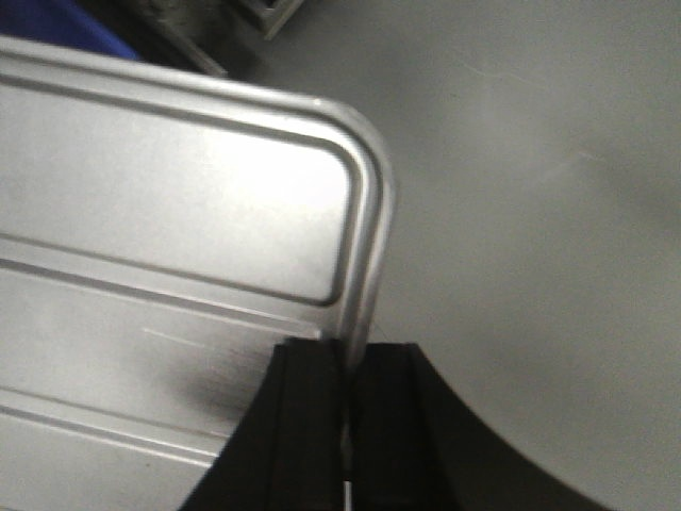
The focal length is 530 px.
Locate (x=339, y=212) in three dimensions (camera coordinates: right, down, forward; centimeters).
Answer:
(0.0, -0.5, 11.3)

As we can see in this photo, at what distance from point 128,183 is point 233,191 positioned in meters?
0.02

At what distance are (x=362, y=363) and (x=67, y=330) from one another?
0.07 m

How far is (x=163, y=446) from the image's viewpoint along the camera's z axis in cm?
13.1

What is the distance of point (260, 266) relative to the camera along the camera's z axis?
11.8cm

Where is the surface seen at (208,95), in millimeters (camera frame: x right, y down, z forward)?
(-27, -29, 108)

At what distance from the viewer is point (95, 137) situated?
0.377 ft

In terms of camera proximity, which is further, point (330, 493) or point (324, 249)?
point (324, 249)

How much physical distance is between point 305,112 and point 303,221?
0.02 metres

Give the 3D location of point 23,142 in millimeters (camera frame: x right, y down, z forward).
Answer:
(-69, -21, 117)

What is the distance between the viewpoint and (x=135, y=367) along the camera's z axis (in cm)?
12.4

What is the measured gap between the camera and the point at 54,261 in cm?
11.8

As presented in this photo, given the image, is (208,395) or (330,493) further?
(208,395)

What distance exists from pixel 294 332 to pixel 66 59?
0.07m

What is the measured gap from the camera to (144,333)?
0.394ft

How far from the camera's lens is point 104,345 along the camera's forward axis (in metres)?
0.12

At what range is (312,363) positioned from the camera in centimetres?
10.0

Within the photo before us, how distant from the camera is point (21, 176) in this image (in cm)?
11.9

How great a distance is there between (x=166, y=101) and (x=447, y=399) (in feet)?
0.26

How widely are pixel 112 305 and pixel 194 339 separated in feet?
0.07

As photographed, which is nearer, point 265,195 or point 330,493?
point 330,493
